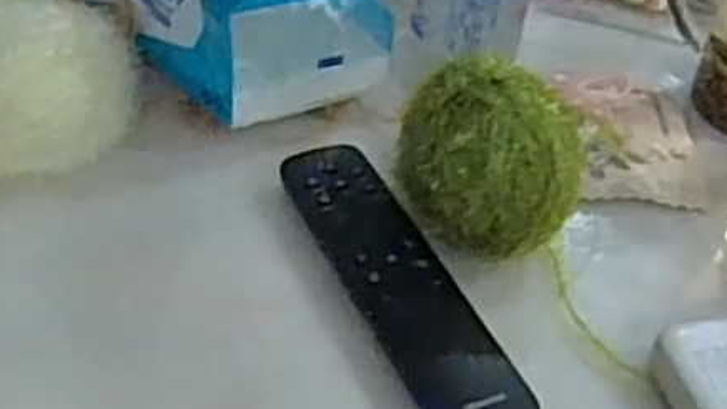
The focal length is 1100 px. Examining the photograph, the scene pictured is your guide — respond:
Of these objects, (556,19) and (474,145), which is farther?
(556,19)

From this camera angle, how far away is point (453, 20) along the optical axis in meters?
0.554

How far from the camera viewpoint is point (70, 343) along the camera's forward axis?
425mm

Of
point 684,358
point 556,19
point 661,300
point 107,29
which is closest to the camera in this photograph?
point 684,358

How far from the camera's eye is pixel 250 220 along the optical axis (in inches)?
18.69

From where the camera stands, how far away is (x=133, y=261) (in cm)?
45.7

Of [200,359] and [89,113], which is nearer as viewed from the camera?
[200,359]

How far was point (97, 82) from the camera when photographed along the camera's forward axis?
1.637ft

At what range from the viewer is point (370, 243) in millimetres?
460

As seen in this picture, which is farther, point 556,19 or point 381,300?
point 556,19

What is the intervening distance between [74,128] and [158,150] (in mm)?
41

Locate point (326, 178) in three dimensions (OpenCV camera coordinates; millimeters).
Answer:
(-16, -11, 489)

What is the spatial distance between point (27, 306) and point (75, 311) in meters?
0.019

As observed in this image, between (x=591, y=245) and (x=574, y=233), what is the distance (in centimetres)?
1.0

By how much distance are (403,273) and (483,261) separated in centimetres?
3.7

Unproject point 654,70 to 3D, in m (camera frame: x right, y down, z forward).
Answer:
(0.161, -0.074, 0.608)

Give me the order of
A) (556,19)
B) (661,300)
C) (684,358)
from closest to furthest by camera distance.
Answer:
(684,358)
(661,300)
(556,19)

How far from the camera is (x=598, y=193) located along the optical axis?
0.509 meters

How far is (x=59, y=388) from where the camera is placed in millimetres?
409

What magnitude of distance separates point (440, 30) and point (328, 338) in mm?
199

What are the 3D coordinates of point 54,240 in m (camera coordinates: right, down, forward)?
(-0.129, 0.015, 0.461)

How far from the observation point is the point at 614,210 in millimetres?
504

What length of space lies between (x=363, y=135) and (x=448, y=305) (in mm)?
116
